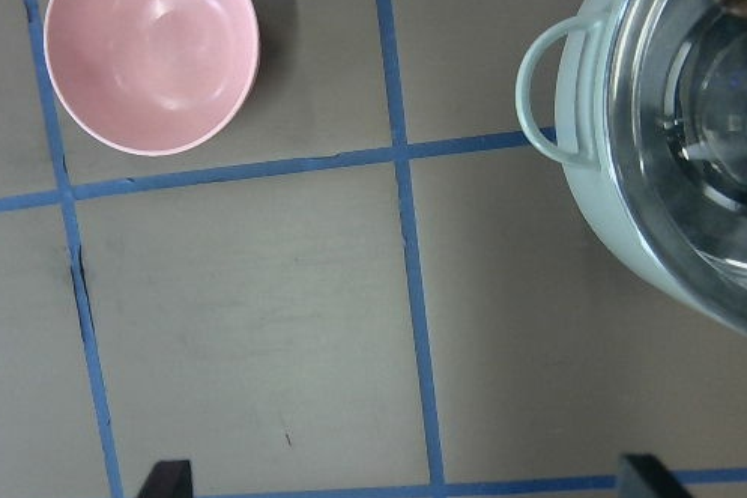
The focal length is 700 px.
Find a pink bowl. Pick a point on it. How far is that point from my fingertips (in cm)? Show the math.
Where the fingertips would meet: at (398, 473), depth ≈ 16.0 cm
Pink bowl: at (152, 44), depth ≈ 45.7 cm
Ahead = object depth - fingertip depth = 45.7 - 16.0 = 29.7 cm
Right of the fingertips ≈ -14.0 cm
Down from the fingertips ≈ -17.4 cm
Total distance = sqrt(ahead^2 + right^2 + down^2) = sqrt(29.7^2 + (-14.0)^2 + (-17.4)^2) = 37.2 cm
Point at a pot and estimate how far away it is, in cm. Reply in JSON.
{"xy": [687, 149], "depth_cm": 39.6}
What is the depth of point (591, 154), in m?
0.32
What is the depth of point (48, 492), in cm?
52.7
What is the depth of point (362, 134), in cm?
45.7
